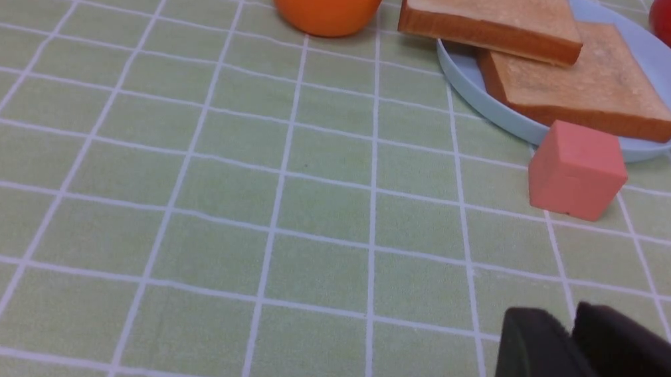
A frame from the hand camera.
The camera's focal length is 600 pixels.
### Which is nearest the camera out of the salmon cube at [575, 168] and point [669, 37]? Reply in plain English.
In the depth comparison of the salmon cube at [575, 168] and point [669, 37], the closer one is the salmon cube at [575, 168].

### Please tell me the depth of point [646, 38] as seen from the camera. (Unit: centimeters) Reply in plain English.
The z-distance from the camera to point [646, 38] is 44.9 cm.

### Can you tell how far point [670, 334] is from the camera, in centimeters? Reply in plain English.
Looking through the camera, point [670, 334] is about 28.3 cm away.

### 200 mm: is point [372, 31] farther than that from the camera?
Yes

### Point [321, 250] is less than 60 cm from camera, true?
Yes

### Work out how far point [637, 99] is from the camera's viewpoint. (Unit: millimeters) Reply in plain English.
The distance from the camera to point [637, 99] is 390 mm.

